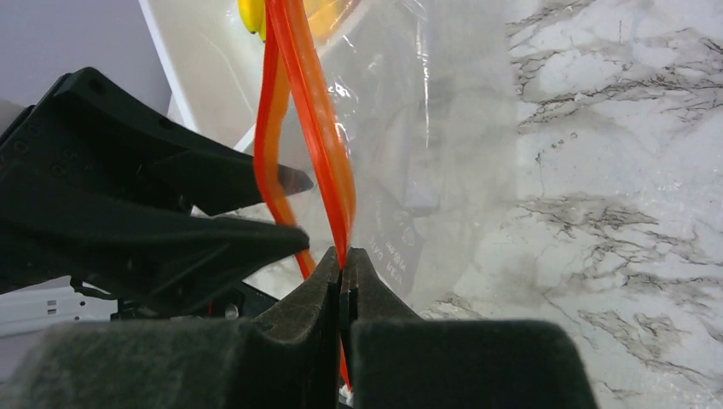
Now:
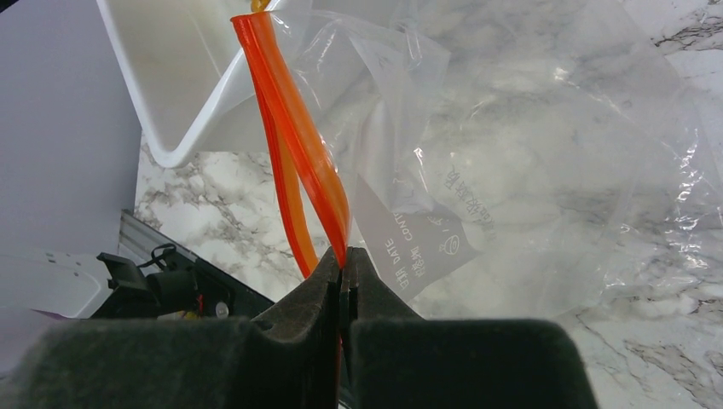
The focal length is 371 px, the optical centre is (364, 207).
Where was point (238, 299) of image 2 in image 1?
[247, 302]
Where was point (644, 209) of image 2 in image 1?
[588, 210]
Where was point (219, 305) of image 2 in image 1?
[228, 308]
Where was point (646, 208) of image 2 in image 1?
[590, 209]
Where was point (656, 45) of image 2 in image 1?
[591, 95]
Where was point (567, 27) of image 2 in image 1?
[531, 80]
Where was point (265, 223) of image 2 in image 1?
hidden
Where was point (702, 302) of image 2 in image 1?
[629, 276]
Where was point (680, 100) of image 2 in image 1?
[609, 133]
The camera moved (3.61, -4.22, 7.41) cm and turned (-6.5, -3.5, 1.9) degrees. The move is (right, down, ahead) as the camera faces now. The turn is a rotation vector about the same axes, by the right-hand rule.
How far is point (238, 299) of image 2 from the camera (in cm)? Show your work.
In image 1: (247, 302)
Lens distortion: small
Without the rotation = (247, 302) rotated by (6.5, 3.5, -1.9) degrees = (276, 260)
Parallax in y = 260 - 299 = -39 px
Pixels from centre = 260 - 207 = 53 px
Depth = (focal length · move down - pixels from centre · move ahead) / parallax = (371 · (-4.22) - 53 · 7.41) / (-39) = (-1565.62 - 392.73) / (-39) = -1958.35 / (-39) = 50.2 cm
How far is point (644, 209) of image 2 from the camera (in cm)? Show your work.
In image 1: (588, 210)
Lens distortion: small
Without the rotation = (588, 210) rotated by (6.5, 3.5, -1.9) degrees = (621, 159)
Parallax in y = 159 - 209 = -50 px
Pixels from centre = 159 - 207 = -48 px
Depth = (focal length · move down - pixels from centre · move ahead) / parallax = (371 · (-4.22) - (-48) · 7.41) / (-50) = (-1565.62 - (-355.68)) / (-50) = -1209.94 / (-50) = 24.2 cm
